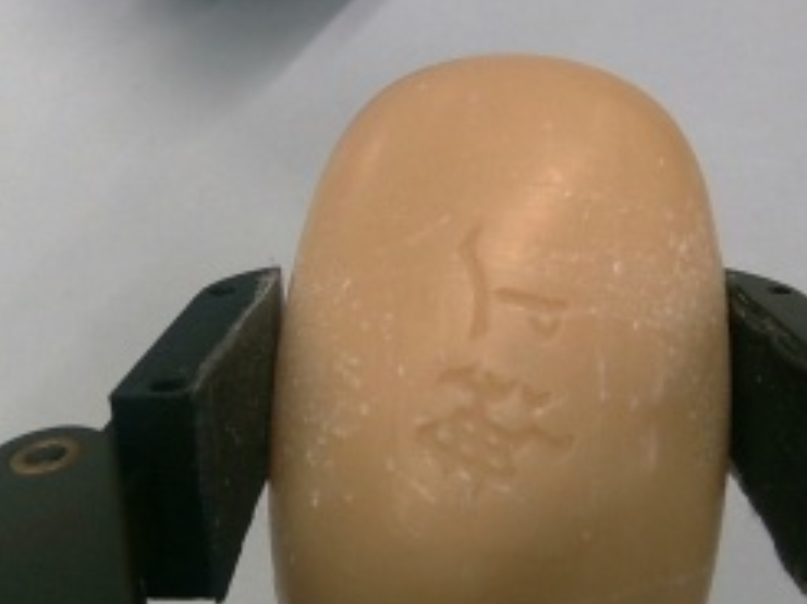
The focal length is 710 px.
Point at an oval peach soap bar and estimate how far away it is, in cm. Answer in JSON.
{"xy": [498, 475], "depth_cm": 7.5}
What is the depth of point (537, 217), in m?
0.081
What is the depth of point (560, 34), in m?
0.213
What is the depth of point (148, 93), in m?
0.211
